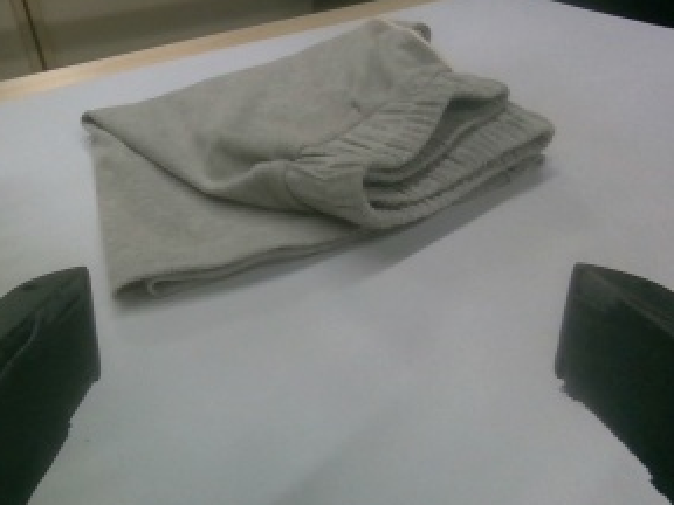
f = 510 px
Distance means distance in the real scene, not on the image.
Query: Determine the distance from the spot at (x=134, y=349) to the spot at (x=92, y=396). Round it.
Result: roughly 2 centimeters
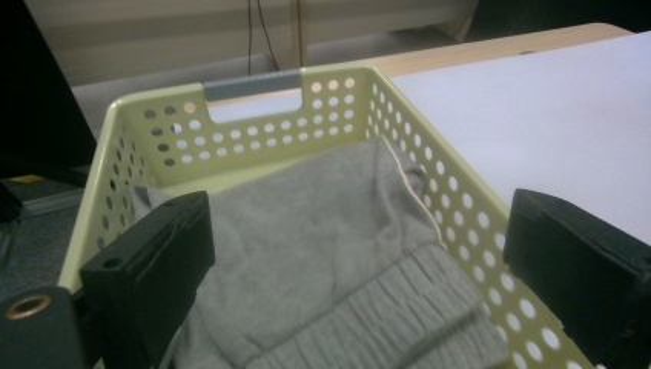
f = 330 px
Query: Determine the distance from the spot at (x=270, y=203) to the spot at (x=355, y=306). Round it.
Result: roughly 11 centimeters
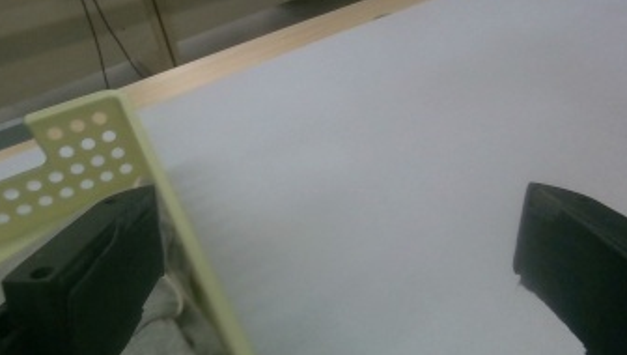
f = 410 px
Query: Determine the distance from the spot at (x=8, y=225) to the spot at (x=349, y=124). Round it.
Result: roughly 27 centimeters
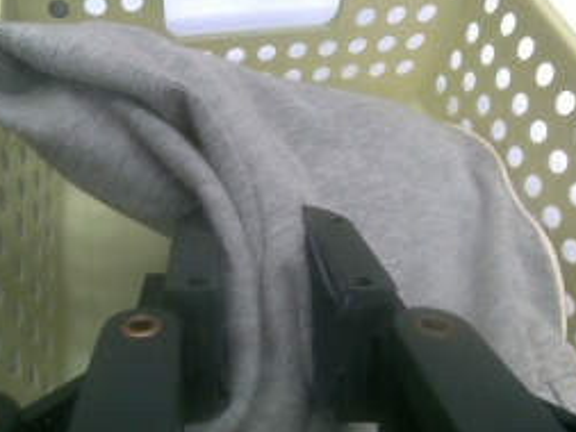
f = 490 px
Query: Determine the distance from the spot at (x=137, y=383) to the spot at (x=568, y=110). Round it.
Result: roughly 19 centimeters
